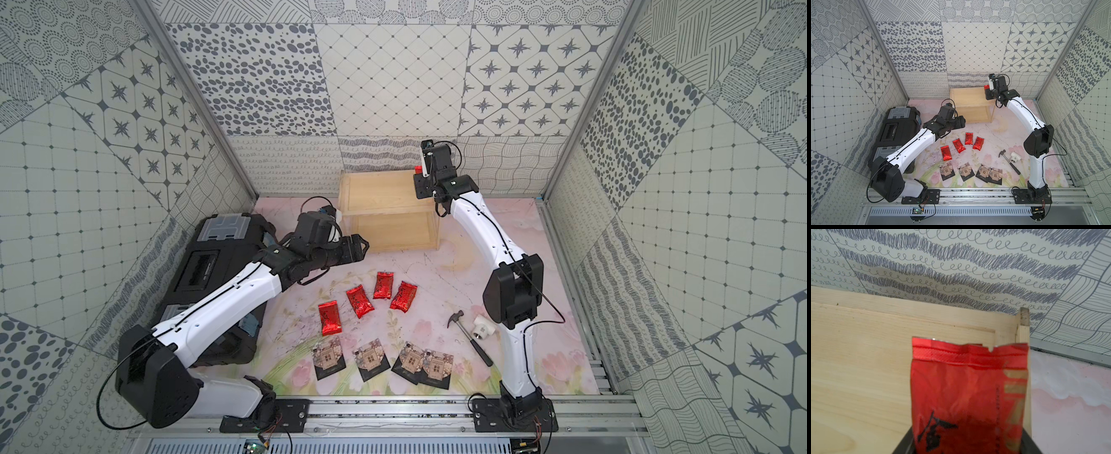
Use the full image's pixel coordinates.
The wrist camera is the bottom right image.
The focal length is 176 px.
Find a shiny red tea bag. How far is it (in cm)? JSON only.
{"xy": [967, 393], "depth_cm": 6.6}
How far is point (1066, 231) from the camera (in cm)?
20.9
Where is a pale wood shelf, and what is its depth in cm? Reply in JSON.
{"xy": [823, 352], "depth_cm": 16.1}
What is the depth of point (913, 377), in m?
0.069
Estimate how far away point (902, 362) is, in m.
0.157
